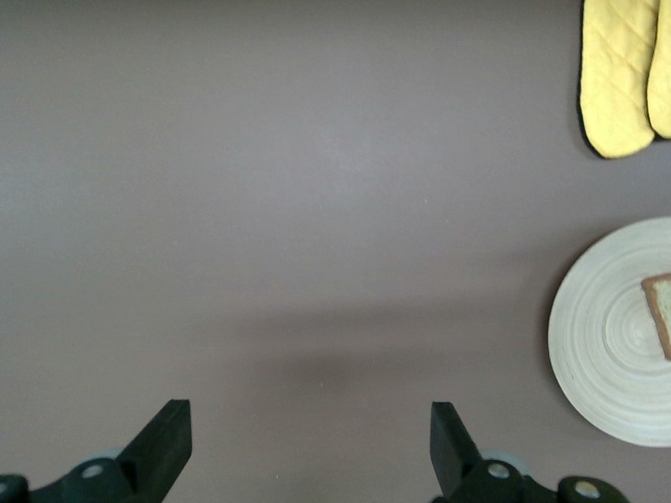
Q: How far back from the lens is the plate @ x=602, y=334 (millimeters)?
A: 532 mm.
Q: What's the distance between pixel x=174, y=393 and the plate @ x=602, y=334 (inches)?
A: 23.1 in.
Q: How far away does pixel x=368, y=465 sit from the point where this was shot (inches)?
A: 22.4 in.
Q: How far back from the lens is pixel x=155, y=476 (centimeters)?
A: 12.2 cm.
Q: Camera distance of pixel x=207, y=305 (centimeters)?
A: 55.5 cm.
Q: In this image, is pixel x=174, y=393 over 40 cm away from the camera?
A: Yes.
